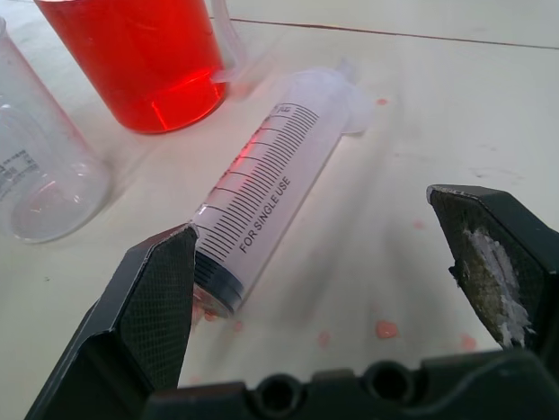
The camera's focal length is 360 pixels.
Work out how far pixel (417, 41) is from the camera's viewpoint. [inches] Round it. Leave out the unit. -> 9
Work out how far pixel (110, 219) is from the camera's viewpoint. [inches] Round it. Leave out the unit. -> 7
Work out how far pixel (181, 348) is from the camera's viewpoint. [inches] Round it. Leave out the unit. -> 3
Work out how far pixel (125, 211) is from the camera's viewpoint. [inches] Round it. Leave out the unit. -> 7
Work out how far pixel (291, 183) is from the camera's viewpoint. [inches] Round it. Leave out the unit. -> 6
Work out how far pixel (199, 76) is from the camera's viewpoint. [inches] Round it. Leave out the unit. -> 8
